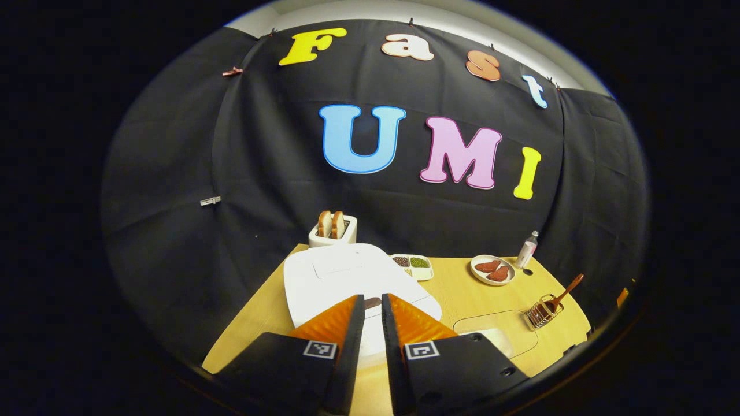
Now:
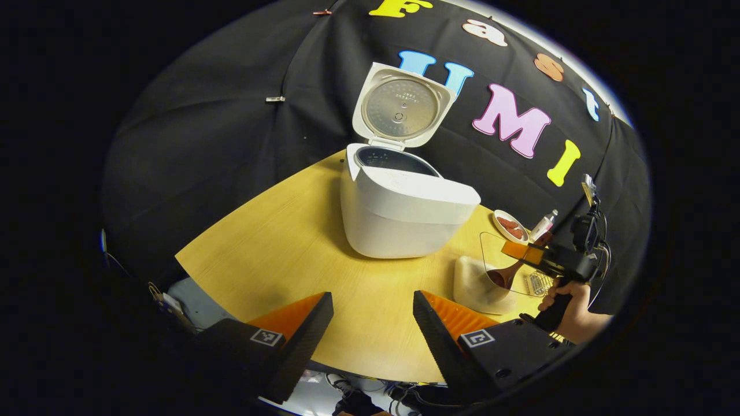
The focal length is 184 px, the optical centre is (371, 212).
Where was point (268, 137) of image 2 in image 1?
[220, 242]
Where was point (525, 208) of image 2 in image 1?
[503, 235]
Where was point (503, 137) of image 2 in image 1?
[457, 179]
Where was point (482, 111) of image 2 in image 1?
[427, 158]
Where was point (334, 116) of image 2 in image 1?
[275, 207]
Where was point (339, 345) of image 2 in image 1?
out of view
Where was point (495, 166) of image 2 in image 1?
[459, 212]
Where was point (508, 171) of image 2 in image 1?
[475, 211]
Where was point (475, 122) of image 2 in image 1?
[423, 174]
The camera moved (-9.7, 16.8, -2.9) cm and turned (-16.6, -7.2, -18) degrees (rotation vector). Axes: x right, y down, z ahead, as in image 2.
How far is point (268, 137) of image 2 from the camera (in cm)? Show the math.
In image 1: (220, 242)
Lens distortion: too large to triangulate
Depth ≈ 73.9 cm
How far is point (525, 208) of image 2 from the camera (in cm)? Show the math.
In image 1: (503, 235)
Lens distortion: too large to triangulate
Depth ≈ 70.3 cm
